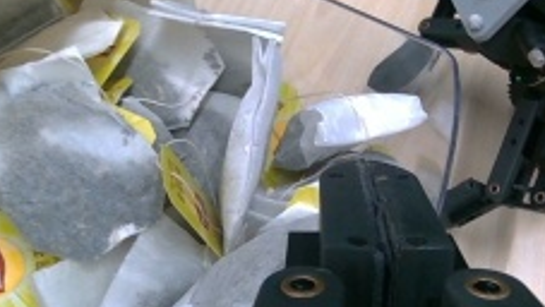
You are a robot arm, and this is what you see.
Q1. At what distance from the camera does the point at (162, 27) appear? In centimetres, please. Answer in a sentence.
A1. The distance from the camera to the point at (162, 27) is 18 centimetres.

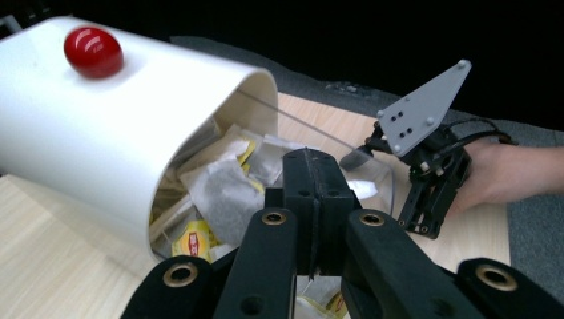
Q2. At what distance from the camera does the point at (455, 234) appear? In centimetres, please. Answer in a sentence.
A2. The distance from the camera to the point at (455, 234) is 32 centimetres.

